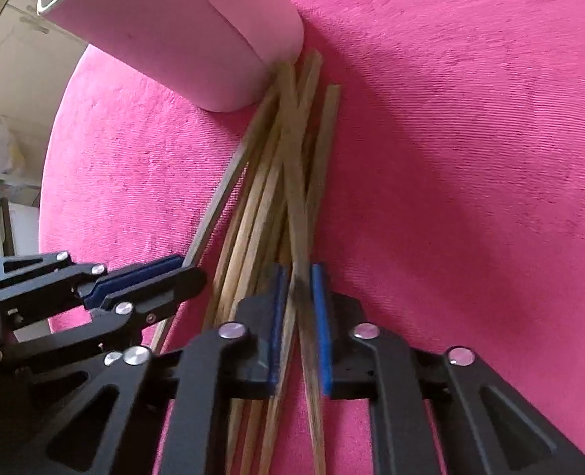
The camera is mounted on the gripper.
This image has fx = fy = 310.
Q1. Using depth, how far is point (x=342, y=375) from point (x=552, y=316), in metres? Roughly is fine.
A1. 0.10

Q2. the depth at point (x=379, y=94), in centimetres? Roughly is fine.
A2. 12

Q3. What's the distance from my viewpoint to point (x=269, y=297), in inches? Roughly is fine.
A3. 4

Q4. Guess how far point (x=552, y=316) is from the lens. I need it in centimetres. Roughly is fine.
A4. 10

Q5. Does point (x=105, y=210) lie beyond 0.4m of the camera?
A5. no

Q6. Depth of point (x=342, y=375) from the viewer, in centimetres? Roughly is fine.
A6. 7

